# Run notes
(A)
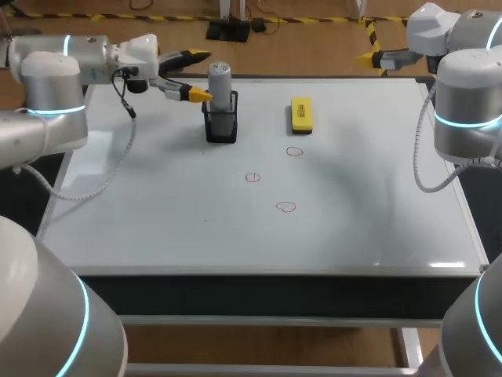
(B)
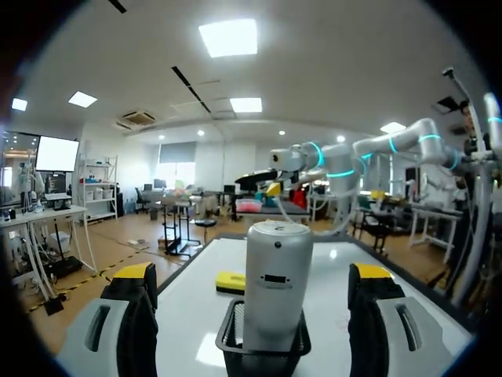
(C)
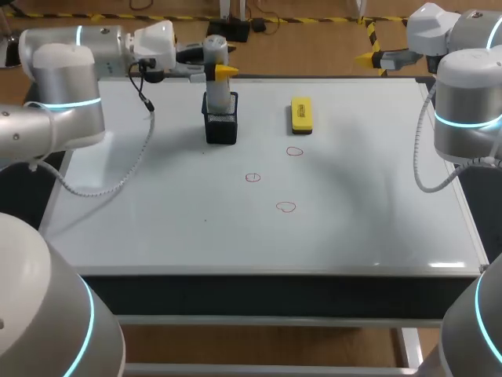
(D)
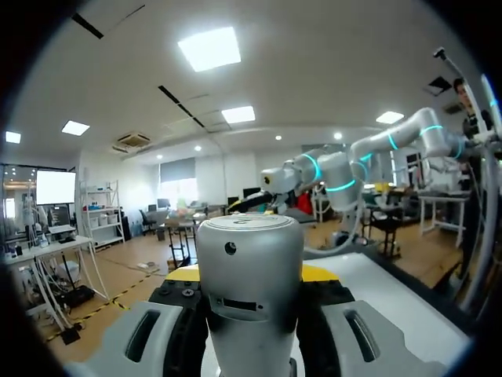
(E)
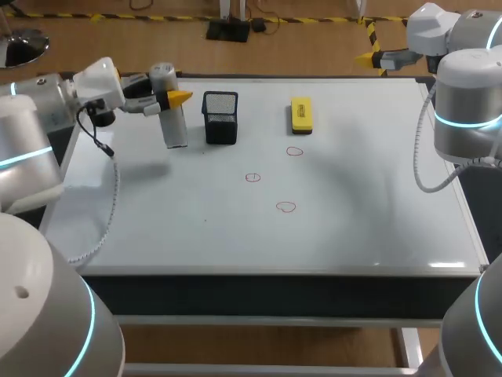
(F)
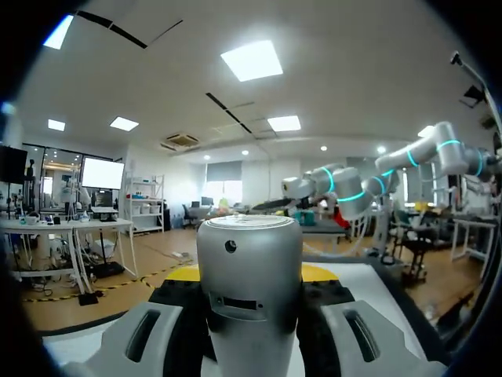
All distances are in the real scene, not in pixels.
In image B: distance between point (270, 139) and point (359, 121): 2.62 m
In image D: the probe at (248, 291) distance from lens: 0.06 m
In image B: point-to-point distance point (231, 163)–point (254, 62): 3.22 m
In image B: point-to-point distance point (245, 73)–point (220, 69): 0.37 m
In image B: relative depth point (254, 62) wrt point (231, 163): -3.03 m
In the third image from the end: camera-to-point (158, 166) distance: 5.08 m
